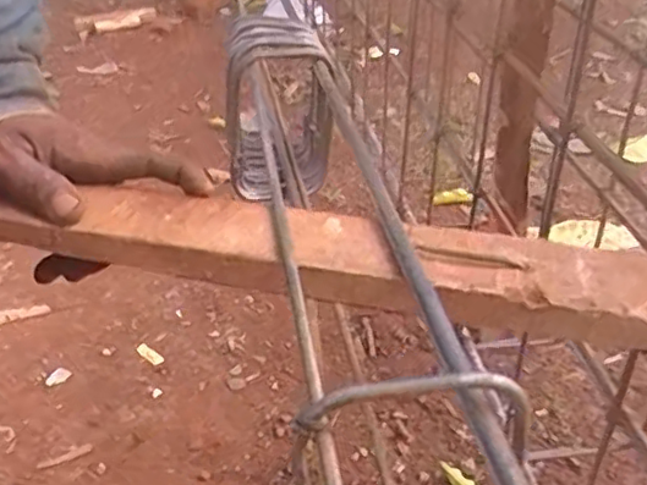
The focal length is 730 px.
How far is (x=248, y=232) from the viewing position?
37.1cm

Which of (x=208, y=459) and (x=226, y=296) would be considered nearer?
(x=208, y=459)

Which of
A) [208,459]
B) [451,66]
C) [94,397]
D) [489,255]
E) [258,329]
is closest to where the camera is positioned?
[489,255]

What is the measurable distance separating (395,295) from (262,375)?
636mm

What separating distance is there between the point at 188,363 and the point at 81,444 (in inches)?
6.85

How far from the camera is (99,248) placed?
14.68 inches

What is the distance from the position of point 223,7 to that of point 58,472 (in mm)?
2158

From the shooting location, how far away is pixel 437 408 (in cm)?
87.8

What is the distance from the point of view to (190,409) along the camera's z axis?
88.3 centimetres

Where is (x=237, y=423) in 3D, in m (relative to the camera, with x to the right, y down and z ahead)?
(-0.102, 0.215, 0.863)

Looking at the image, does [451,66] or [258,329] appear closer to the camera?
[258,329]

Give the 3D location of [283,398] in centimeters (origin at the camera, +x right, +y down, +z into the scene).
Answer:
(-5.0, 19.4, 90.2)

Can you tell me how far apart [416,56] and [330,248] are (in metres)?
1.22

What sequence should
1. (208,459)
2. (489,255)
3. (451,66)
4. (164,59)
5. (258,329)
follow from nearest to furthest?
(489,255) < (208,459) < (258,329) < (451,66) < (164,59)

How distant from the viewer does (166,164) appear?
1.327 feet

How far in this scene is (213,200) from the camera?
40.0cm

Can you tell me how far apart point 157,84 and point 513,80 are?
1.22m

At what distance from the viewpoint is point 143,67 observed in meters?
2.02

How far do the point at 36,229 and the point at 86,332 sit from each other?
2.224ft

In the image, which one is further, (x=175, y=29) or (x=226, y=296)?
(x=175, y=29)

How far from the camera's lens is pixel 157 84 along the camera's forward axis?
191.1 cm

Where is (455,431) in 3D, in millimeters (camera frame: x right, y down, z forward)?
(155, 223, 852)

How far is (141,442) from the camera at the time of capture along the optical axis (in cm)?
84.3
